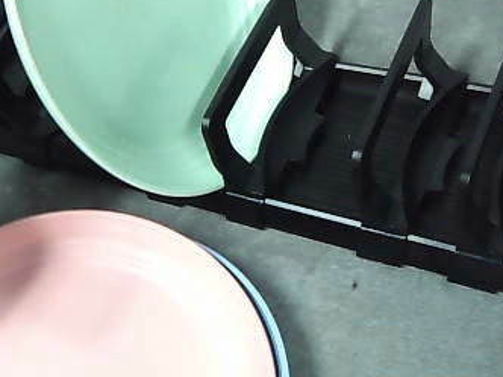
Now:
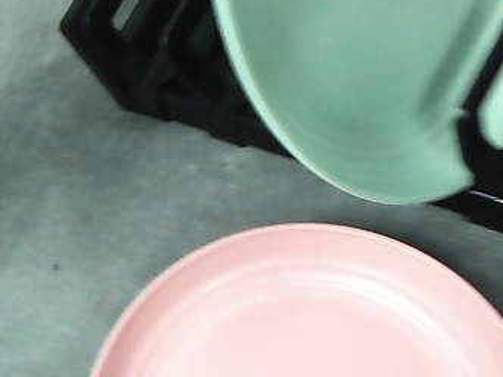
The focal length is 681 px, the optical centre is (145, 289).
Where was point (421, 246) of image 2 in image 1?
[193, 237]
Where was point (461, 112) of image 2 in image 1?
[208, 122]
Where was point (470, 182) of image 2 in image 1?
[221, 182]
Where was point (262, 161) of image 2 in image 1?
[69, 181]
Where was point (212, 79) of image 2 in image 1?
[24, 112]
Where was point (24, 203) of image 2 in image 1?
out of view
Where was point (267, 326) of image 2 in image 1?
[71, 311]
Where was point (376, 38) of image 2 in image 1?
[145, 70]
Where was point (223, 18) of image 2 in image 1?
[10, 27]
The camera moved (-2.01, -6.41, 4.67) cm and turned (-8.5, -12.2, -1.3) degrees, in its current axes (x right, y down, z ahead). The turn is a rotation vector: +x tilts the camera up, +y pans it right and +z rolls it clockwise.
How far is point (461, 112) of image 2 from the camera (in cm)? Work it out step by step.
Same point in image 1: (208, 122)
Lens distortion: small
With the camera's turn undone = (208, 122) rotated by (8.5, 12.2, 1.3) degrees = (373, 2)
Disparity in y = 2 − 112 = -110 px
Pixels from centre = 2 − 289 = -287 px
Depth = (focal length × move down − pixels from centre × move ahead) ÷ disparity = (681 × (-6.41) − (-287) × 4.67) ÷ (-110) = (-4365.21 − (-1340.29)) ÷ (-110) = -3024.92 ÷ (-110) = 27.5 cm
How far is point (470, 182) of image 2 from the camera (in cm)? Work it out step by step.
Same point in image 1: (221, 182)
Lens distortion: small
With the camera's turn undone = (221, 182) rotated by (8.5, 12.2, 1.3) degrees = (384, 70)
Disparity in y = 70 − 182 = -112 px
Pixels from centre = 70 − 289 = -219 px
Depth = (focal length × move down − pixels from centre × move ahead) ÷ disparity = (681 × (-6.41) − (-219) × 4.67) ÷ (-112) = (-4365.21 − (-1022.73)) ÷ (-112) = -3342.48 ÷ (-112) = 29.8 cm
